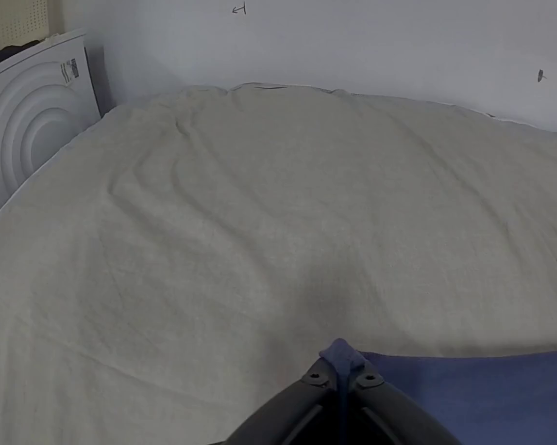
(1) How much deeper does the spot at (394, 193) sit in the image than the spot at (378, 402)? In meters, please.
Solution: 0.261 m
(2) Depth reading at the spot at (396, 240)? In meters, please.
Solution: 0.266 m
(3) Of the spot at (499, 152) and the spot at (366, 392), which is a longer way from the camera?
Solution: the spot at (499, 152)
